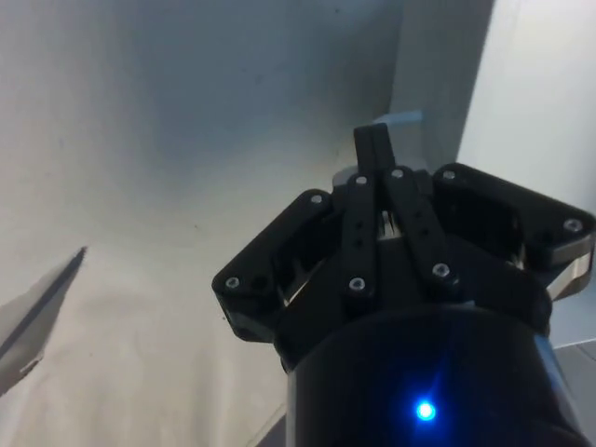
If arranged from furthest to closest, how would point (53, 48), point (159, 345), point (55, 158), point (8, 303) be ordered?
1. point (159, 345)
2. point (8, 303)
3. point (55, 158)
4. point (53, 48)

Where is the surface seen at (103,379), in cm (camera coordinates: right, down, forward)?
(-20.9, 15.6, 60.8)

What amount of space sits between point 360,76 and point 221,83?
143 mm

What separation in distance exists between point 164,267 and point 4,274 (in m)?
0.141

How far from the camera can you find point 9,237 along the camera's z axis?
469mm

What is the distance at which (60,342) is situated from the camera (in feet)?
1.791

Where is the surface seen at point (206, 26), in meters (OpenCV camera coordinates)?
(-0.074, -0.163, 0.450)

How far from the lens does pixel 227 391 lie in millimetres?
727

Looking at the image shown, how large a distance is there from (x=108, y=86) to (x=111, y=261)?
16.8 centimetres

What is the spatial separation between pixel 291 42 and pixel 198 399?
1.460ft

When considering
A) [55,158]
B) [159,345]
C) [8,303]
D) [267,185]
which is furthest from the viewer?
[159,345]

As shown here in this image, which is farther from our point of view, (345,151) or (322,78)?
(345,151)

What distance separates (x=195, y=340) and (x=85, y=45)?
34.7 centimetres

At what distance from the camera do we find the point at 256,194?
568 mm

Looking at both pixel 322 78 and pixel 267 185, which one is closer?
pixel 322 78

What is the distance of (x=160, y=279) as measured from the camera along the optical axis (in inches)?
22.43

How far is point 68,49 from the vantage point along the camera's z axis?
41.2 cm

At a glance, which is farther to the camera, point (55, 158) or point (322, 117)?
point (322, 117)

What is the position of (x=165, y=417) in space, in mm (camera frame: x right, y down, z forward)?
(-164, 225, 695)

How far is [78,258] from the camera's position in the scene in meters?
0.510

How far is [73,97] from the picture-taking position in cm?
43.1

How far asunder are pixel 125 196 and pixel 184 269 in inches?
4.38

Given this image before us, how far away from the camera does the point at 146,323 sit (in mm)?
593
